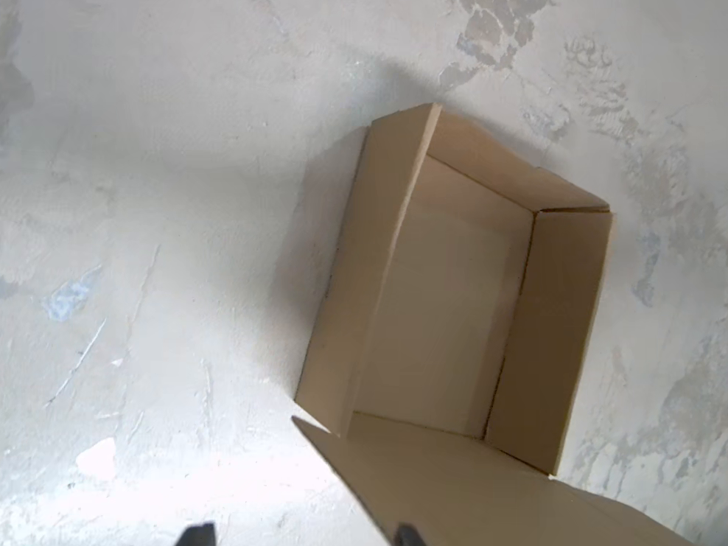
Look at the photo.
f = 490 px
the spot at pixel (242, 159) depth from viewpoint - 9 inches
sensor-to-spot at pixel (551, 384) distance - 12 inches
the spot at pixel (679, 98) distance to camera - 17 inches
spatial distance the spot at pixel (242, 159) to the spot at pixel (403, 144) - 3 inches
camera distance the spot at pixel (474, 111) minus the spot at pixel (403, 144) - 3 inches
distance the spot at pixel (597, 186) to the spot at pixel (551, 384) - 6 inches
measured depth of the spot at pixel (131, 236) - 8 inches
